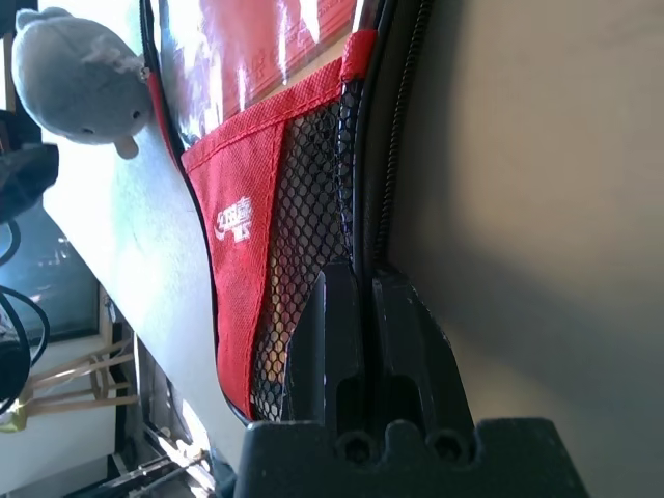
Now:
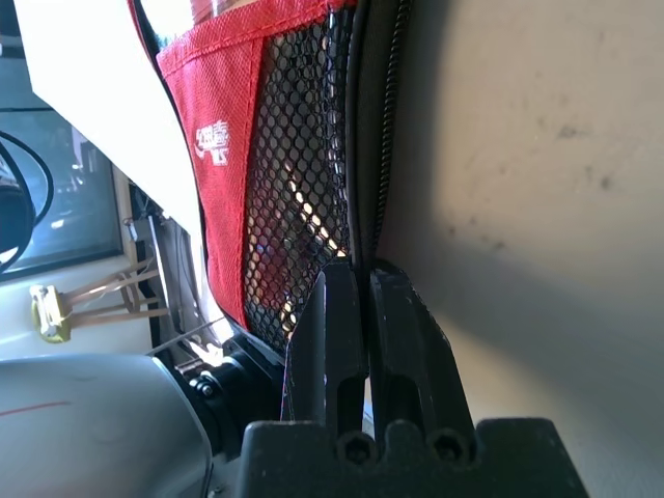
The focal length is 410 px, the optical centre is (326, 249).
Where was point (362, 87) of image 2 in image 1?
moved
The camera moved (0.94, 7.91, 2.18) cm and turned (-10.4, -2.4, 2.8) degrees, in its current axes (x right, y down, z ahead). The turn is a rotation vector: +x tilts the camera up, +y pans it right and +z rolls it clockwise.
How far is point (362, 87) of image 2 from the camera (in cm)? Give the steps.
Match in image 1: it moved, so can't triangulate
Estimated depth ~ 10.6 cm
